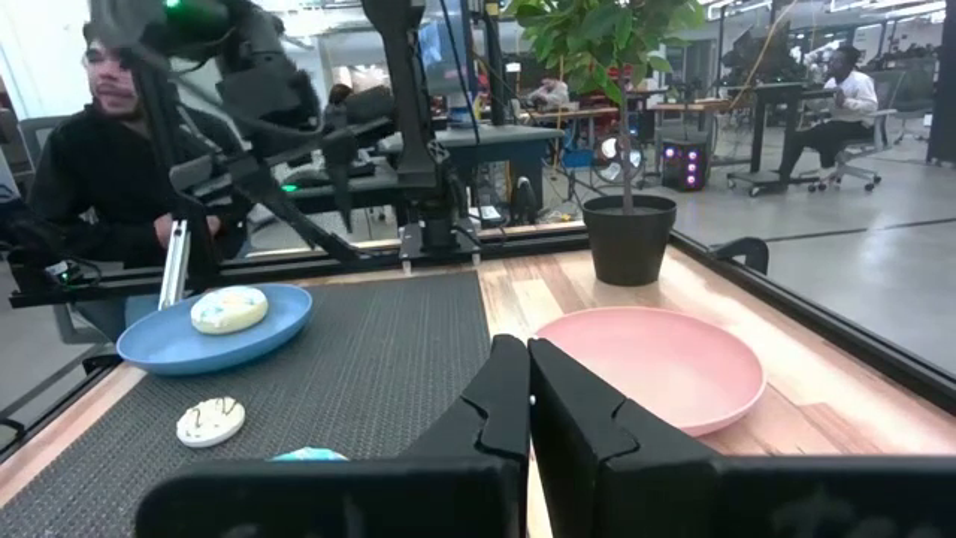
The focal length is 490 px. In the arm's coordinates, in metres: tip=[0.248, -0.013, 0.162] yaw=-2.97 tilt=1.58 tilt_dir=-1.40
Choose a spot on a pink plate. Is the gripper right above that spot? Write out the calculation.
Pink plate: pixel (681, 366)
Where the gripper would land: below the image
Error right in the image ≈ 0.166 m
Error up in the image ≈ 0.278 m
Image right, in the arm's axes = (cos(yaw), sin(yaw)) = (cos(-2.97), sin(-2.97)) = (-0.985, -0.171)
Image up, in the arm's axes = (-sin(yaw), cos(yaw)) = (0.171, -0.985)
Move = error right · image right + error up · image up = 0.166 · (-0.985, -0.171) + 0.278 · (0.171, -0.985) = (-0.116, -0.302) m
Target = tip + move = (0.248, -0.013) + (-0.116, -0.302) = (0.132, -0.315) m
Length of the move = √((-0.116)² + (-0.302)²) = 0.324 m
Lined up (within 0.02 m)? 0.324 ≥ 0.02, so no
